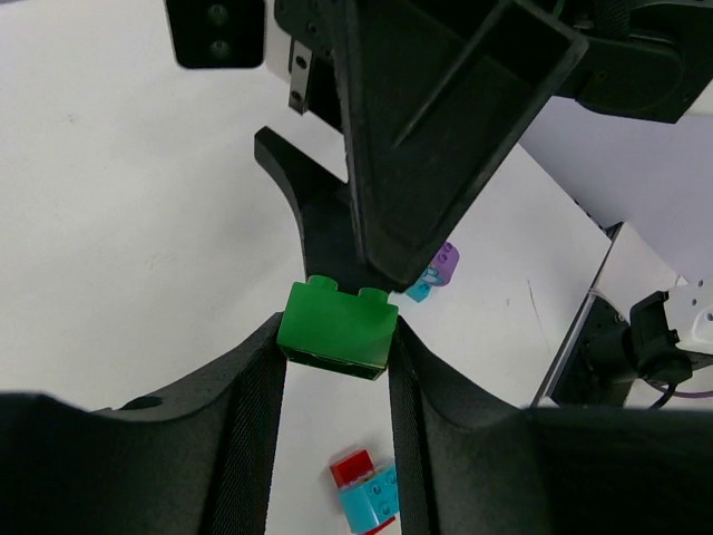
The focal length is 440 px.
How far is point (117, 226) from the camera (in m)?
0.394
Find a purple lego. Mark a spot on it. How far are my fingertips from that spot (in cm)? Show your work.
Where the fingertips would meet: pixel (337, 322), depth: about 14.9 cm
Purple lego: pixel (447, 259), depth: about 43.7 cm
Forward = object depth - fingertip depth = 43.7 - 14.9 = 28.8 cm
Right of the fingertips: about 9.8 cm
Down from the fingertips: about -2.9 cm
Distance = sqrt(forward^2 + right^2 + down^2) = sqrt(28.8^2 + 9.8^2 + (-2.9)^2) = 30.6 cm
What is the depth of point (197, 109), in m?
0.480
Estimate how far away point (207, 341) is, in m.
0.388
